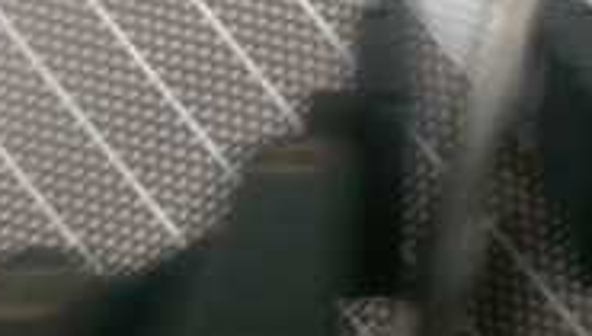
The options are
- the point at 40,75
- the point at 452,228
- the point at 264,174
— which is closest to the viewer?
the point at 264,174

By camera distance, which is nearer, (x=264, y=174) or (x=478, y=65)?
(x=264, y=174)

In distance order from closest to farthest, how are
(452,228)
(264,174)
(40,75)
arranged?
(264,174), (452,228), (40,75)

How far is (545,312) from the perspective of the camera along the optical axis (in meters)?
0.10

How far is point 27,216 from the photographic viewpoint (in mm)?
117

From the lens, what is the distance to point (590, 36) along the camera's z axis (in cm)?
8.3

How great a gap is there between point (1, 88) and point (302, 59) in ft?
0.15

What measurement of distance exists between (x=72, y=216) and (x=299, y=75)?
1.62 inches

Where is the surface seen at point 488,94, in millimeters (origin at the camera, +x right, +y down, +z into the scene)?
(27, -10, 95)

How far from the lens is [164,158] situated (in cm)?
11.3

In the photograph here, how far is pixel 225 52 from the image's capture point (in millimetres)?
112

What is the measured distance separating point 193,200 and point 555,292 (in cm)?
5.7

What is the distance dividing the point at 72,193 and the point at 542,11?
0.251 feet

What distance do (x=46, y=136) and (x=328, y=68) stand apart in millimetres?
45

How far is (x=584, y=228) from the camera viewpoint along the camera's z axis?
77 mm

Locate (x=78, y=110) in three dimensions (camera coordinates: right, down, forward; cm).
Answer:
(-3.3, -0.9, 11.6)

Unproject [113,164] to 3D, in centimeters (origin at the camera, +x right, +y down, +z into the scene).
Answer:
(-2.7, -0.1, 11.5)

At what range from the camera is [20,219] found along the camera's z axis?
11.7 centimetres

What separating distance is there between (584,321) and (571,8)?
0.05 meters

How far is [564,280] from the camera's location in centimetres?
10.2

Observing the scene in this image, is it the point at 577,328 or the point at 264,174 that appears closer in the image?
the point at 264,174

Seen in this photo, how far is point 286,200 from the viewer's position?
0.07m
